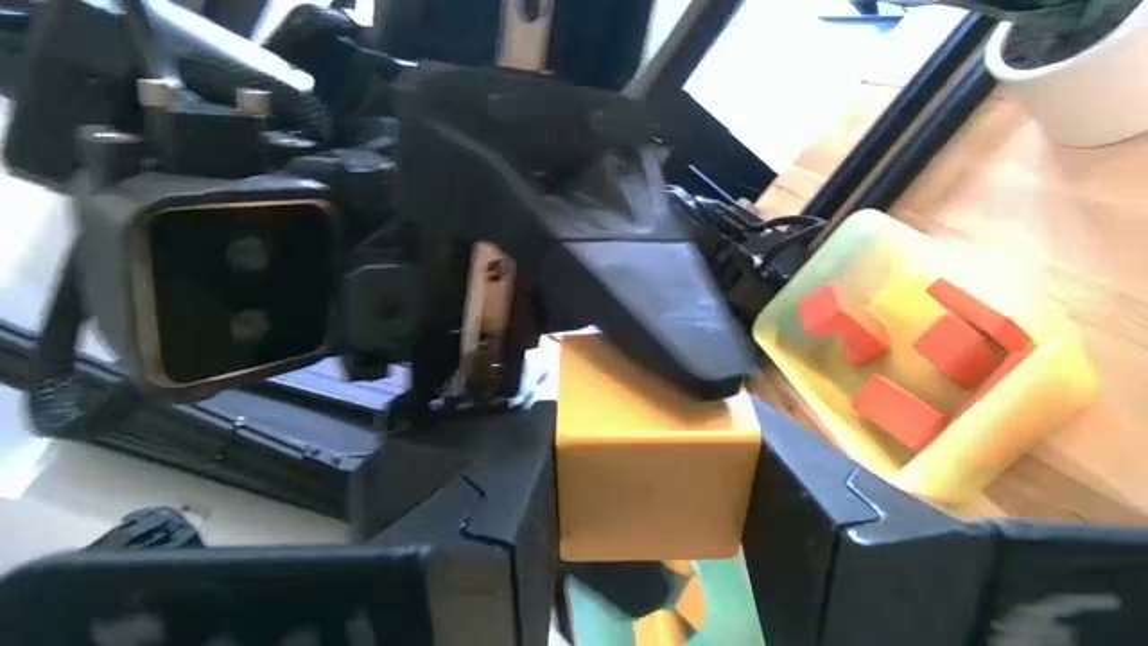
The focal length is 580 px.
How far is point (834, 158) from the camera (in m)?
0.60
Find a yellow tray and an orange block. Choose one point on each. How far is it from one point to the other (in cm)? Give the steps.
Yellow tray: pixel (1059, 368), depth ~ 29.2 cm
Orange block: pixel (650, 463), depth ~ 8.9 cm
Difference across the image ~ 23.1 cm
Depth difference = 29.2 - 8.9 = 20.3 cm
Total distance = sqrt(difference across the image**2 + depth difference**2) = sqrt(23.1**2 + 20.3**2) = 30.8 cm
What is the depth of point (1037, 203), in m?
0.39
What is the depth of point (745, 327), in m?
0.53
